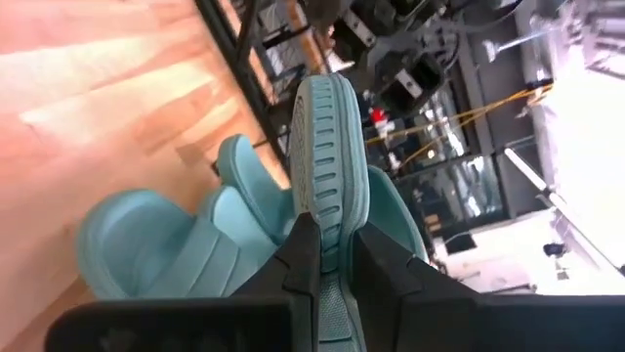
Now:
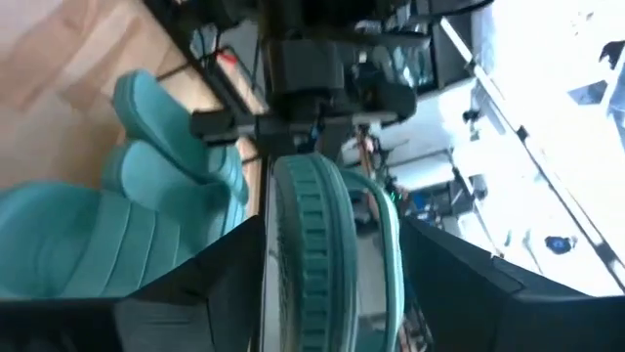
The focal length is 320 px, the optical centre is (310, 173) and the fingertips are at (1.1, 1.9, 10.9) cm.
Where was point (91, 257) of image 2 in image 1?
[179, 264]
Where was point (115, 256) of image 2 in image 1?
[199, 271]
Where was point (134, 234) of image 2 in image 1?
[218, 256]
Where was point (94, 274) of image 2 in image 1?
[178, 281]
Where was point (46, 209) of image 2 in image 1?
[152, 218]
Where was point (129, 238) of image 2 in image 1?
[214, 258]
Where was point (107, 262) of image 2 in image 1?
[193, 273]
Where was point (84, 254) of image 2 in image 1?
[172, 263]
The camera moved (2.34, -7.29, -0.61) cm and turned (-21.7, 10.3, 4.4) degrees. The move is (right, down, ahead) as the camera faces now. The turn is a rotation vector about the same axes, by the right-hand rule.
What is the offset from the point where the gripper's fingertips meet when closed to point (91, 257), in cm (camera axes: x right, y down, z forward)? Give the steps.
Match in image 1: (179, 264)
Lens distortion: small
Corrected for the turn = (179, 264) rotated by (21.7, -10.3, -4.4) degrees = (116, 155)
Disparity in y = 155 − 257 = -102 px
Pixels from centre = 155 − 173 = -18 px
Depth = (focal length × move down − pixels from centre × move ahead) / disparity = (320 × (-7.29) − (-18) × (-0.61)) / (-102) = (-2332.8 − 10.98) / (-102) = -2343.78 / (-102) = 23.0 cm
Right of the camera ≈ -16.0 cm
Down from the camera ≈ 6.1 cm
Offset = (right, down, depth) − fingertips = (-16.0, 6.1, 23.0) − (1.1, 1.9, 10.9) = (-17.1, 4.2, 12.1) cm
Would the fingertips close on that exact spot? no
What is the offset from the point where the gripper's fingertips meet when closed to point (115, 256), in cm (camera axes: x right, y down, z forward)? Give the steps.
Match in image 1: (199, 271)
Lens distortion: small
Corrected for the turn = (199, 271) rotated by (21.7, -10.3, -4.4) degrees = (140, 160)
Disparity in y = 160 − 256 = -96 px
Pixels from centre = 160 − 173 = -13 px
Depth = (focal length × move down − pixels from centre × move ahead) / disparity = (320 × (-7.29) − (-13) × (-0.61)) / (-96) = (-2332.8 − 7.93) / (-96) = -2340.73 / (-96) = 24.4 cm
Right of the camera ≈ -15.1 cm
Down from the camera ≈ 6.4 cm
Offset = (right, down, depth) − fingertips = (-15.1, 6.4, 24.4) − (1.1, 1.9, 10.9) = (-16.2, 4.5, 13.5) cm
Would the fingertips close on that exact spot? no
